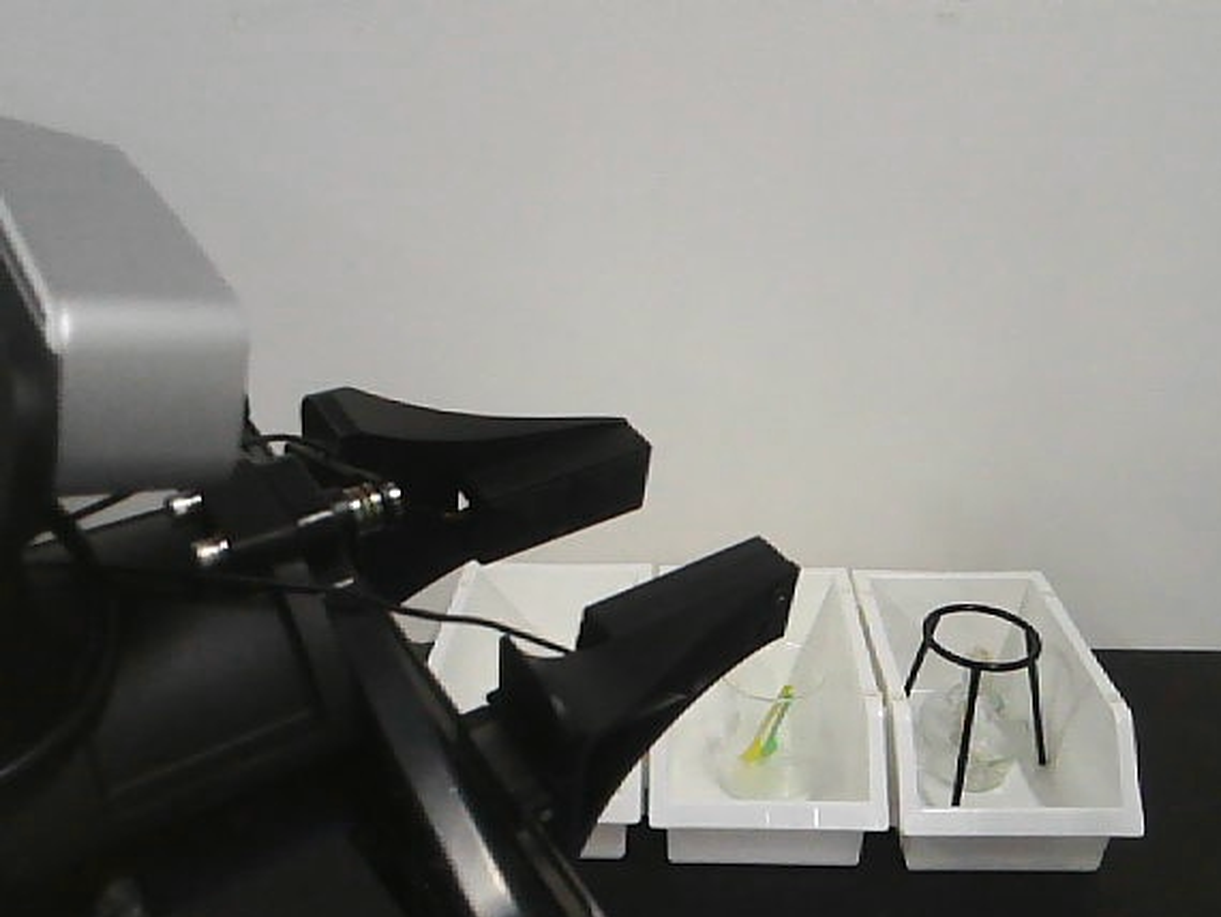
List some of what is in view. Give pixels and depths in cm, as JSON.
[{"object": "glass beaker in middle bin", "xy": [770, 765], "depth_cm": 80.5}, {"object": "black wire tripod stand", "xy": [926, 628], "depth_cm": 85.8}]
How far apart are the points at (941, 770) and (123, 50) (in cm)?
80.4
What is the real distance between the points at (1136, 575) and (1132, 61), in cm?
42.7
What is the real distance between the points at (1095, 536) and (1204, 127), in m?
0.34
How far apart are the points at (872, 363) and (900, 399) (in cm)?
3.9
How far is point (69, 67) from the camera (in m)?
0.76
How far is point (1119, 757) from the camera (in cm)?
68.8
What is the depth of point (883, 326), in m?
0.84
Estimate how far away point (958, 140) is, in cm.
78.4
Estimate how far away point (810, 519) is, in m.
0.91
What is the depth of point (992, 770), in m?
0.79
